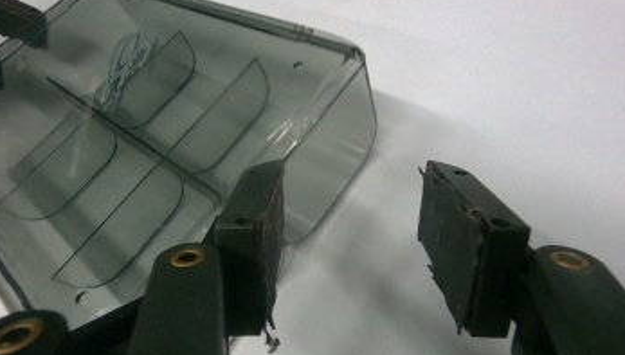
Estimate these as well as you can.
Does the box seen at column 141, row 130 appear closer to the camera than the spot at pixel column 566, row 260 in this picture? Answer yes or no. no
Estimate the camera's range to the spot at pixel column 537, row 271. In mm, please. I'd say 67 mm.
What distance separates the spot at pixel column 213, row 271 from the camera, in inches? Maybe 2.6 in.
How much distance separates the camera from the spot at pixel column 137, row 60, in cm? Somewhere near 24.4 cm.
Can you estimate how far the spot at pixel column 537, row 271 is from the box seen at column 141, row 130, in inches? About 7.8 in.
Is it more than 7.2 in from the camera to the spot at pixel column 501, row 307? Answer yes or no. no
